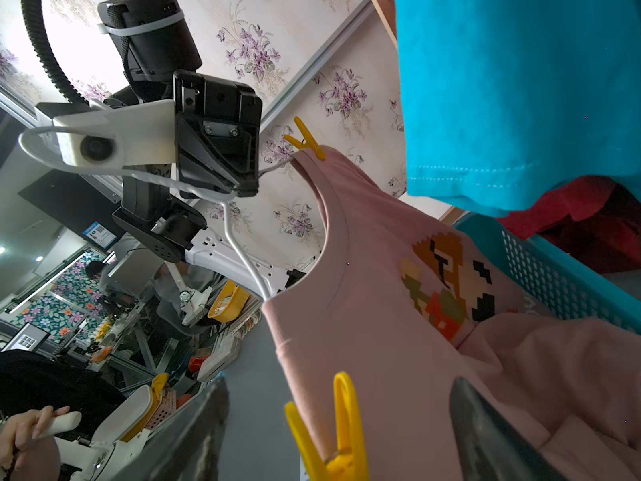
The camera is separated from the spot at pixel (518, 265) by 343 mm.
A string stretched from the spot at pixel (474, 127) to the spot at pixel (518, 265) would measure 322 mm.
Measured from the camera, the spot at pixel (80, 232) is 809 mm away.
